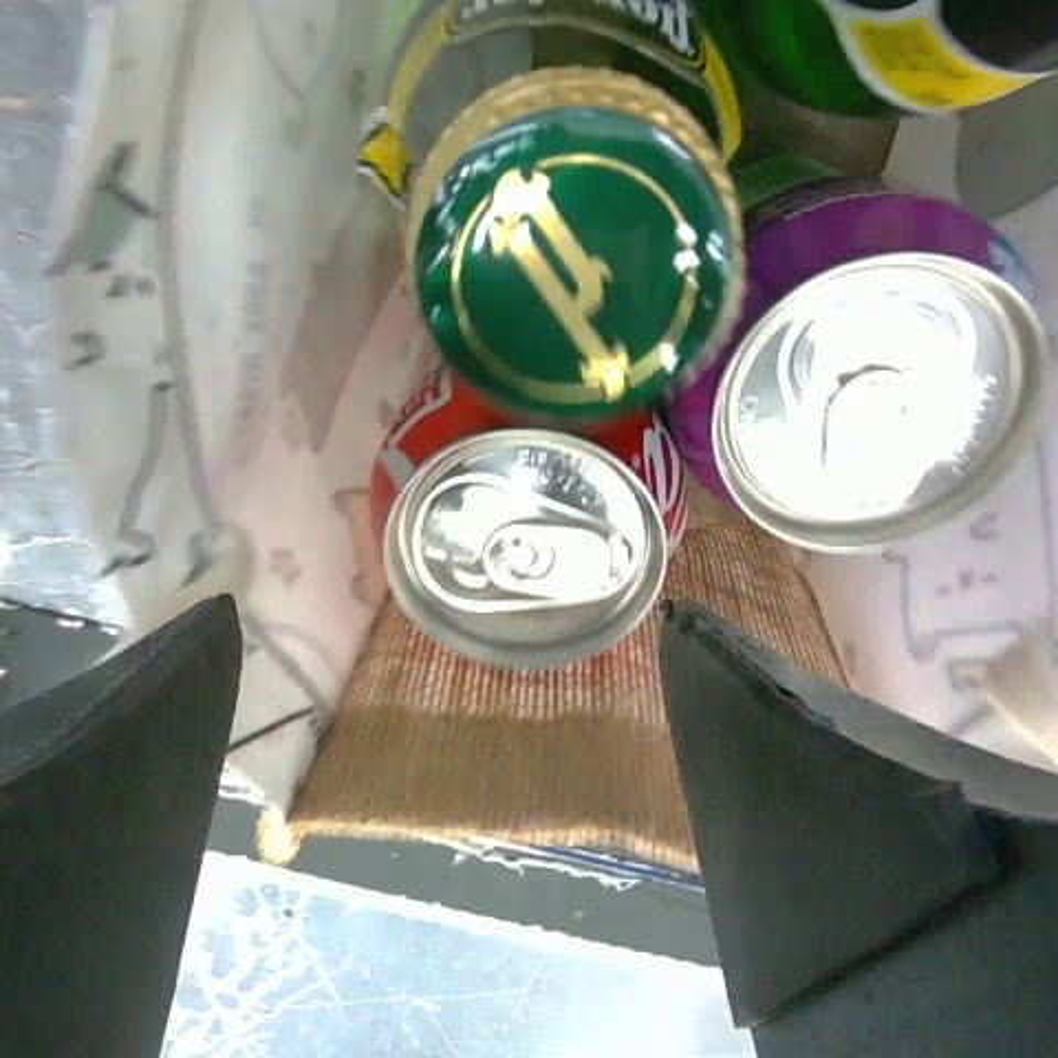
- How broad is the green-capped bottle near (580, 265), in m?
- Just about 0.026 m.
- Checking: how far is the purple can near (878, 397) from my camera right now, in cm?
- Maybe 14.5 cm.
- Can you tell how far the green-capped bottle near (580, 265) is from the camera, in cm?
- It's 6.6 cm away.
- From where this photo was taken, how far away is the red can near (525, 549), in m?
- Close to 0.164 m.
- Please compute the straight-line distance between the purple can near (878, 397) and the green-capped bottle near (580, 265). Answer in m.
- I'd say 0.100 m.
